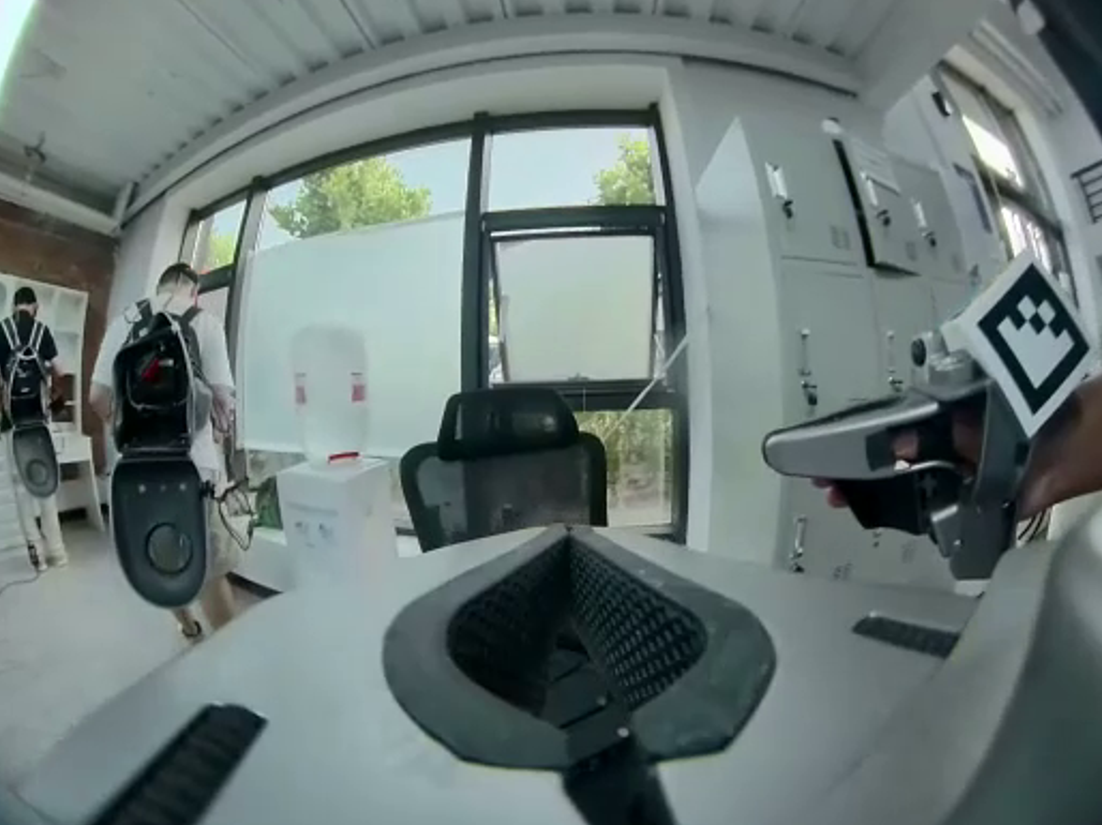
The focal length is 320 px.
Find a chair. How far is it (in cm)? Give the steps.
Position in the image: (504, 463)
Edge pixels: (402, 477), (604, 447)
Size in the image = sqrt((604 - 402)^2 + (477 - 447)^2) = 204 px
True size: about 50.9 cm
Depth = focal length * true size / size in the image = 320 * 50.9 / 204 = 79.8 cm
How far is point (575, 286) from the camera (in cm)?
150.1
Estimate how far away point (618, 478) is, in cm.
145.0
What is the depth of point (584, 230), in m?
1.433
